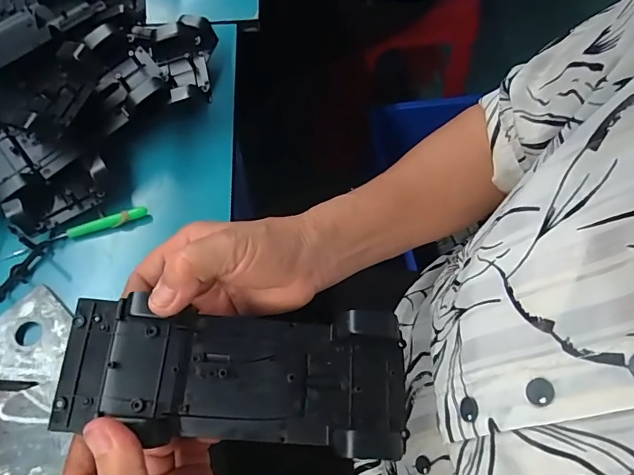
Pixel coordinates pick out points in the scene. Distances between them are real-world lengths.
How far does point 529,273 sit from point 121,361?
228 millimetres

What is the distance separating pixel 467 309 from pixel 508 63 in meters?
1.51

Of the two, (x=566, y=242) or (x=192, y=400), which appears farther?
(x=192, y=400)

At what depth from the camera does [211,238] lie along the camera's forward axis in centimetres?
26.4

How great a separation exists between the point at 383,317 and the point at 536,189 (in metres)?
0.11

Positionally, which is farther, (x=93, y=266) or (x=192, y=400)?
(x=93, y=266)

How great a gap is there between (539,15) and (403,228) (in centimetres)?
157.0

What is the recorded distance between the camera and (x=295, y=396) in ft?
0.88

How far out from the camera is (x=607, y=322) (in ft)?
0.69

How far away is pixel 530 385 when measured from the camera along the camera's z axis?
0.22 m

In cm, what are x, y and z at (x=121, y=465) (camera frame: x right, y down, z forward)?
(-9.3, 10.9, 21.9)

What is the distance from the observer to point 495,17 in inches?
56.87

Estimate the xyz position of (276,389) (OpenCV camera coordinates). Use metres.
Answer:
(-0.024, 0.088, 0.267)

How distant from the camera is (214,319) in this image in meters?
0.28

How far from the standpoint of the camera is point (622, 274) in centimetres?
21.1

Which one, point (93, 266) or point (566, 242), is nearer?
point (566, 242)

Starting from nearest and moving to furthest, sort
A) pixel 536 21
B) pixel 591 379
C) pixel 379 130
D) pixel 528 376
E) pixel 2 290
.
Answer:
pixel 591 379 < pixel 528 376 < pixel 2 290 < pixel 379 130 < pixel 536 21

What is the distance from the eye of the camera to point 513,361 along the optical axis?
23.4 centimetres

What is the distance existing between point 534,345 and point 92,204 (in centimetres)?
33.0

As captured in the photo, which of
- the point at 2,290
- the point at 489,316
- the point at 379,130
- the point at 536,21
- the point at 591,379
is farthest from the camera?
the point at 536,21

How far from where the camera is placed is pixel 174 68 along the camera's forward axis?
410 mm

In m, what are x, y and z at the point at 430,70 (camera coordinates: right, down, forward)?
(0.323, -0.478, 1.317)
